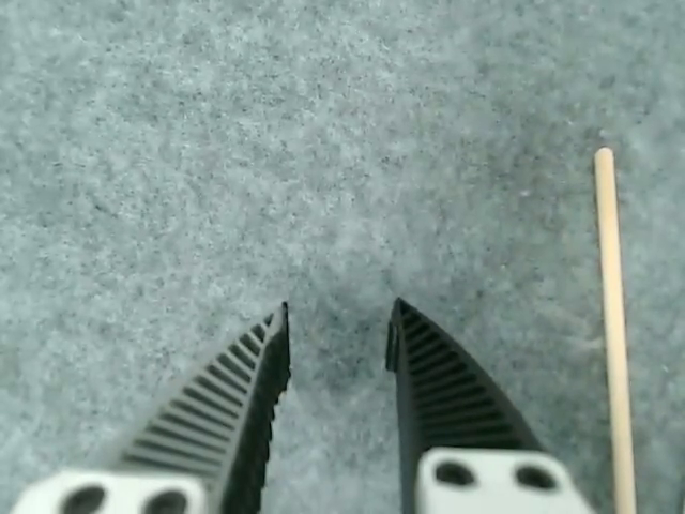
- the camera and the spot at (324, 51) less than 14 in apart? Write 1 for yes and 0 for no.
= 1
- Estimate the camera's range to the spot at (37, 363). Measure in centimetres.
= 17.1
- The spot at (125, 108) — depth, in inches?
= 7.0
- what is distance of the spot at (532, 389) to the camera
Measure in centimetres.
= 17.5
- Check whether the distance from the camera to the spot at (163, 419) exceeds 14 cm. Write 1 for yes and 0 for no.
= 0
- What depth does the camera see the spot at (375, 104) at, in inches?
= 7.1
